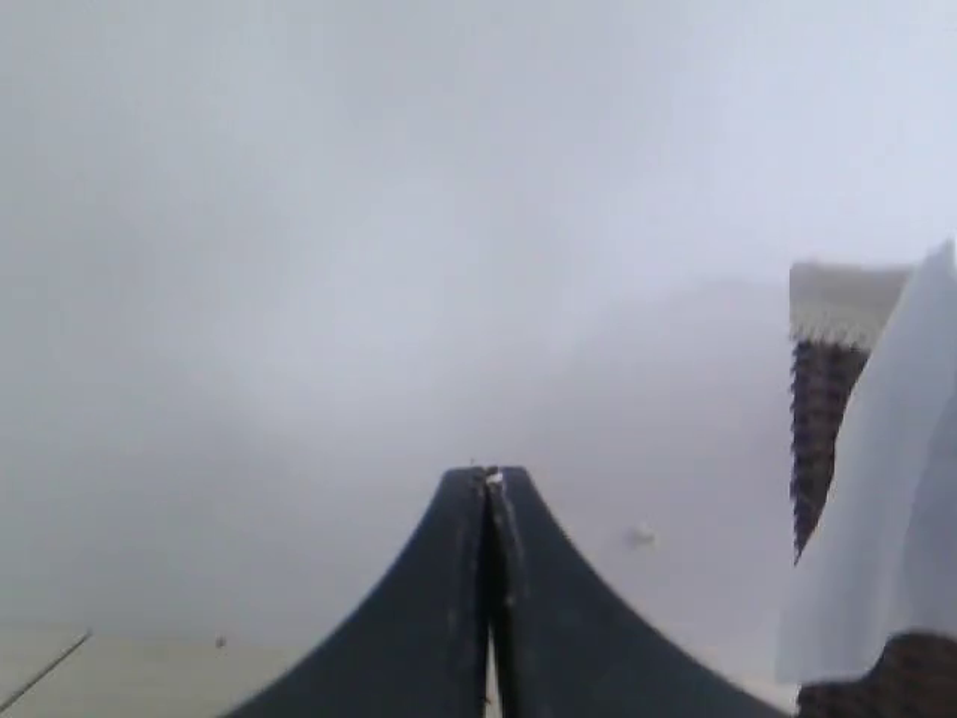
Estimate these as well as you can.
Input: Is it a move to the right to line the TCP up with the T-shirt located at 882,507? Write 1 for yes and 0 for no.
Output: 1
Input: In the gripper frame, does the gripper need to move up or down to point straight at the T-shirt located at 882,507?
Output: Down
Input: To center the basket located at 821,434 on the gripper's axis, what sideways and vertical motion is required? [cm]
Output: Right 22.0 centimeters and down 16.0 centimeters
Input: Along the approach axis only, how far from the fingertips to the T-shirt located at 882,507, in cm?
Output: 19.8 centimeters
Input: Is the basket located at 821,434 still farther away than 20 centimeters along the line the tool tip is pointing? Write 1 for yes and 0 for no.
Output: 1
